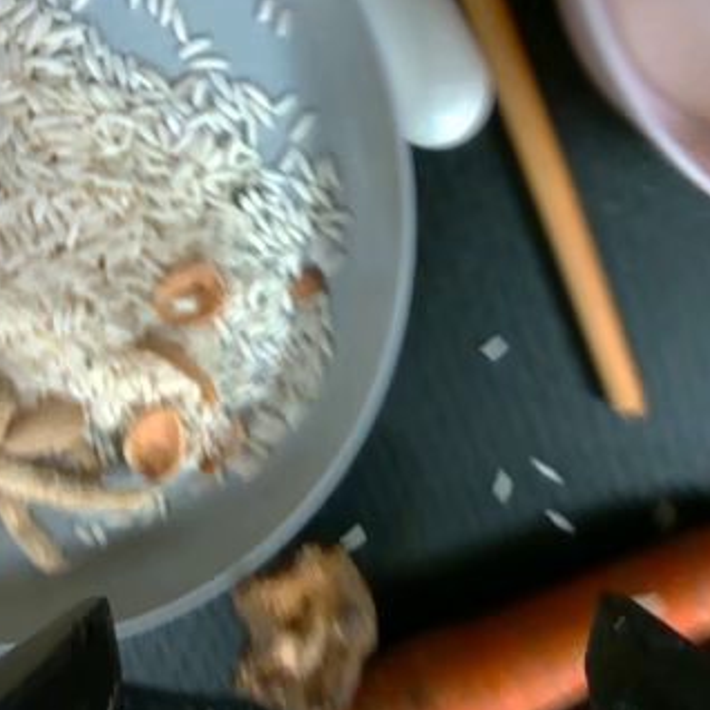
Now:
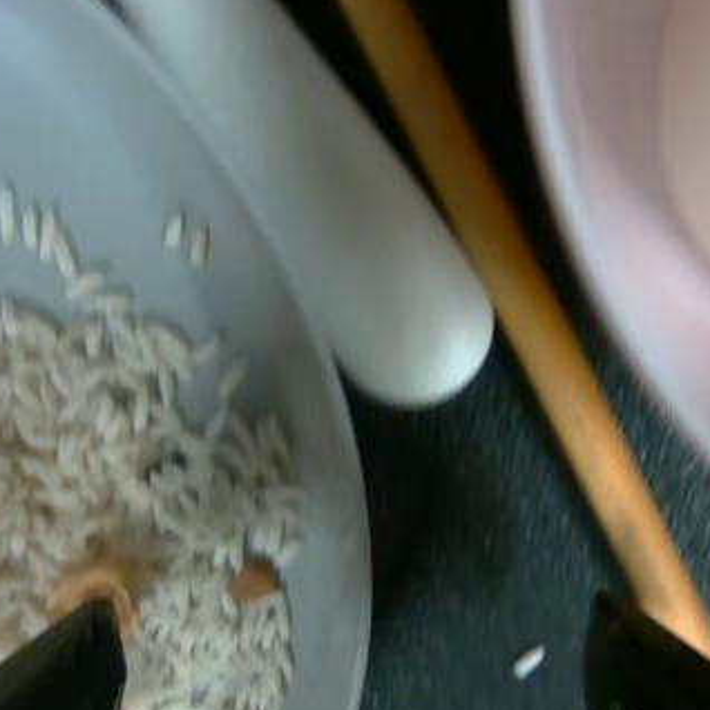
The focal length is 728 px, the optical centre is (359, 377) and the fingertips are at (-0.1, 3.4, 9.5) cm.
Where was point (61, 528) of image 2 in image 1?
[168, 237]
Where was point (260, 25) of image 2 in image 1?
out of view
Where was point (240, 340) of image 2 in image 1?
[307, 99]
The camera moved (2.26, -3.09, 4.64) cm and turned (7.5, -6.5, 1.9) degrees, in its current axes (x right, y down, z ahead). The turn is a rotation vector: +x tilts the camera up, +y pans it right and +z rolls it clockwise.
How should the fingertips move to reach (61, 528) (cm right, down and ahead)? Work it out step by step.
Match in image 1: (168, 237)
Lens distortion: small
With the camera's turn undone = (168, 237) rotated by (-7.5, 6.5, -1.9) degrees = (254, 341)
Parallax in x = 254 − 61 = 193 px
Pixels from centre = 254 − 359 = -105 px
Depth = (focal length × move right − pixels from centre × move ahead) / parallax = (728 × 2.26 − (-105) × 4.64) / 193 = (1645.28 − (-487.2)) / 193 = 2132.48 / 193 = 11.0 cm
Right of the camera = (x − centre x) × depth / focal length = (61 − 359) × 11.0 / 728 = -4.5 cm
Down from the camera = (y − centre y) × depth / focal length = (528 − 377) × 11.0 / 728 = 2.3 cm
From the fingertips = (right, down, depth) − fingertips = (-4.5, 2.3, 11.0) − (-0.1, 3.4, 9.5) = (-4.4, -1.1, 1.5) cm
Between the fingers? no
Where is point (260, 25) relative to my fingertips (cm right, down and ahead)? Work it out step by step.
Match in image 1: out of view, so can't triangulate
Depth by eye ≈ 9.1 cm
Right of the camera = (x − centre x) × depth / focal length = (260 − 359) × 9.1 / 728 = -1.2 cm
Down from the camera = (y − centre y) × depth / focal length = (25 − 377) × 9.1 / 728 = -4.4 cm
From the fingertips = (right, down, depth) − fingertips = (-1.2, -4.4, 9.1) − (-0.1, 3.4, 9.5) = (-1.1, -7.8, -0.4) cm
Between the fingers? no
